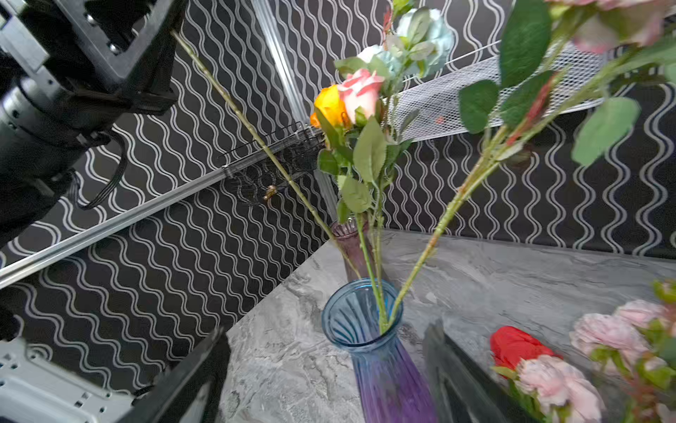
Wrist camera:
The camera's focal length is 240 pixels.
For a straight-on approach to the pink bloom located at (360, 90), shift the end effector 3.3 centimetres right and 7.9 centimetres up.
For a straight-on approach to the vase located at (390, 382), shift the end effector 7.4 centimetres right and 21.3 centimetres down.
For a straight-on approach to the flower stem located at (177, 36), shift the end effector 11.9 centimetres left and 11.7 centimetres up.
